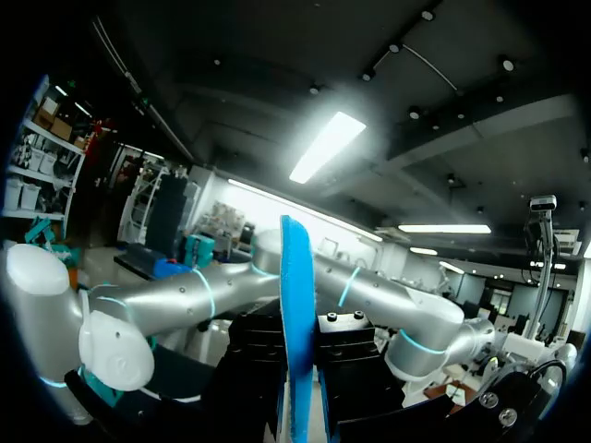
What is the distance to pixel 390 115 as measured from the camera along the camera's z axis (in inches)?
77.15

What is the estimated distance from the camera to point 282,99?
2349mm

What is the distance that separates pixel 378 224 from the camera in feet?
16.959

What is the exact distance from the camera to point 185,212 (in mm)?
1635

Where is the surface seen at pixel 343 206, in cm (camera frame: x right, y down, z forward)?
(115.0, -55.3, 512.1)

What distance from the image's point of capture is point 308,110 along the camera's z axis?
243.5cm

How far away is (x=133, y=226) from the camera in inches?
127.47

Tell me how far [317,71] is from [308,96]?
1.501 ft

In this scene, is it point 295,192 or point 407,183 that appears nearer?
point 407,183

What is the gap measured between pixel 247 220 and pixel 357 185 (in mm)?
2904

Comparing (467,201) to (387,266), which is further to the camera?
(387,266)

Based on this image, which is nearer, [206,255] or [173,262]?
[173,262]

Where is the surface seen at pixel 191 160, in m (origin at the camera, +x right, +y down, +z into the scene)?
(-2.961, -1.813, 4.477)

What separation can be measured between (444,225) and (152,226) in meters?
4.493

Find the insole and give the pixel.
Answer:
(295, 333)

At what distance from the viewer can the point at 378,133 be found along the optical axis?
2.351 metres

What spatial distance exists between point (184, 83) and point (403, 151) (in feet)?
11.647

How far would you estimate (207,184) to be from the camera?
15.927 ft
